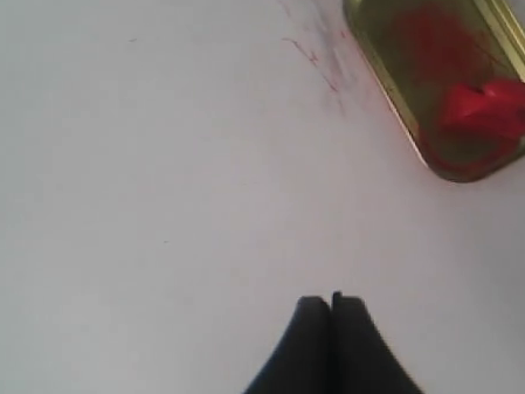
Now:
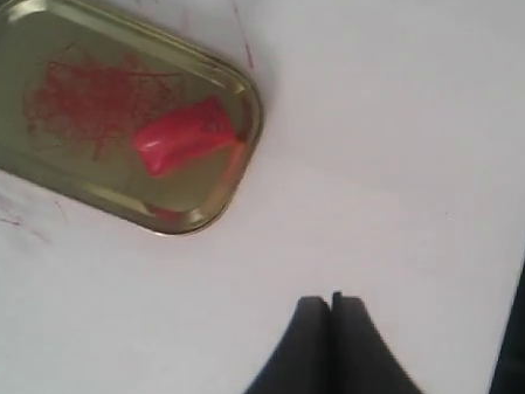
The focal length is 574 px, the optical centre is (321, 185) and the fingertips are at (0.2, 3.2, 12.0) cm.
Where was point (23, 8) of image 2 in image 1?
out of view
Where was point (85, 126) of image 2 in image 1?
[423, 57]
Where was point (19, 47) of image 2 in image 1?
out of view
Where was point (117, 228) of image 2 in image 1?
[393, 139]
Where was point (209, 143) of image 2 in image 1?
[501, 127]
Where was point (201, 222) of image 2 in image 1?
[455, 177]
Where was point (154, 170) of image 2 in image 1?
[450, 118]
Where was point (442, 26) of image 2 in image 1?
out of view
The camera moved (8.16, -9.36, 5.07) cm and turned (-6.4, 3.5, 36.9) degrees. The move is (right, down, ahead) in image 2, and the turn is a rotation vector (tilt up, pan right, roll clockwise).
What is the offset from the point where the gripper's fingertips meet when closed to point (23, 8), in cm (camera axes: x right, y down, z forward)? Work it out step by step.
In image 1: out of view, so can't triangulate
Depth ≈ 26.6 cm
Right of the camera ≈ -13.6 cm
Down from the camera ≈ -8.1 cm
Offset = (right, down, depth) - fingertips = (-13.6, -8.1, 26.6) - (0.2, 3.2, 12.0) = (-13.8, -11.3, 14.6) cm
Would closing now pinch that exact spot? no
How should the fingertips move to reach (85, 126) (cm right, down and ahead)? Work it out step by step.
In image 1: (423, 57)
Lens distortion: small
Without the rotation = (423, 57) rotated by (6.4, -3.5, -36.9) degrees = (272, -34)
Parallax in x = 272 - 85 = 187 px
Pixels from centre = 272 - 321 = -49 px
Depth = (focal length * move right - pixels from centre * move ahead) / parallax = (574 * 8.16 - (-49) * 5.07) / 187 = (4683.84 - (-248.43)) / 187 = 4932.27 / 187 = 26.4 cm
Right of the camera ≈ -10.7 cm
Down from the camera ≈ -2.7 cm
Offset = (right, down, depth) - fingertips = (-10.7, -2.7, 26.4) - (0.2, 3.2, 12.0) = (-10.9, -5.9, 14.4) cm
Would closing now pinch that exact spot? no
